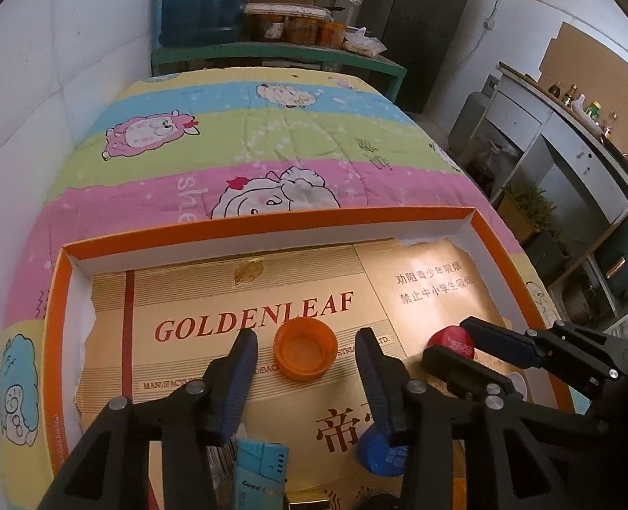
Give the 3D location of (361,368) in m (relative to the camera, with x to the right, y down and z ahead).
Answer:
(0.021, 0.049, 0.109)

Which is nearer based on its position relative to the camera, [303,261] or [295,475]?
[295,475]

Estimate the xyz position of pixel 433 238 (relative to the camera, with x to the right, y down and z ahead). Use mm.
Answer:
(97, -14, 203)

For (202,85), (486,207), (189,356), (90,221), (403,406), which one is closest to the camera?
(403,406)

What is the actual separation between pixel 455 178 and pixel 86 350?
1.269 feet

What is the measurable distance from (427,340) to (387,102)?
444 mm

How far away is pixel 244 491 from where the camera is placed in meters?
0.073

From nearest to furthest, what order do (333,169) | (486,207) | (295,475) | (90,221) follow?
(295,475), (90,221), (333,169), (486,207)

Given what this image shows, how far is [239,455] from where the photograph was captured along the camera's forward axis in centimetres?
8.3

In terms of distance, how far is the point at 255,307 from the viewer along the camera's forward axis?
0.464 ft

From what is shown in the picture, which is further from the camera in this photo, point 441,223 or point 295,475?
point 441,223

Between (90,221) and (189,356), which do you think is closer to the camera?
(189,356)

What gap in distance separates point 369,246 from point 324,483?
0.148m

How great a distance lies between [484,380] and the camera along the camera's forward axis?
0.095 meters

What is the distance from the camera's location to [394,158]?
0.931 ft

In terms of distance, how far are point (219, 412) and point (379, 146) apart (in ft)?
0.999

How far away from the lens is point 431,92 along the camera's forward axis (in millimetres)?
1783

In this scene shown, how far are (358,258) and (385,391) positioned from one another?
0.354 ft

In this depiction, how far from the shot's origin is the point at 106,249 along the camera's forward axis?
0.117 meters

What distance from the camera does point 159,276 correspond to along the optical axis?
0.139m

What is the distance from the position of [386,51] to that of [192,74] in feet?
5.284

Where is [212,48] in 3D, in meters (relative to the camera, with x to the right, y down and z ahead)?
(-0.275, -0.576, 0.544)

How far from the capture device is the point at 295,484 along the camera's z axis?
0.289 ft
